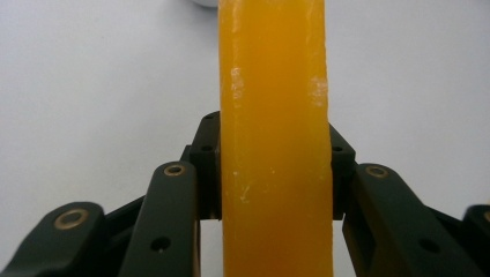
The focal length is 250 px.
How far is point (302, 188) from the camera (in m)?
0.07
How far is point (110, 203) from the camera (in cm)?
19.8
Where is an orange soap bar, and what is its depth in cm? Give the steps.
Position in the image: (276, 154)
Endpoints: (220, 139), (328, 137)
Size in the image = √((328 − 220)² + (139 − 137)²) = 108 px
Real size ≈ 3.3 cm
Distance = focal length × real size ÷ size in the image = 250 × 3.3 ÷ 108 = 7.6 cm
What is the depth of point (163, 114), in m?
0.22
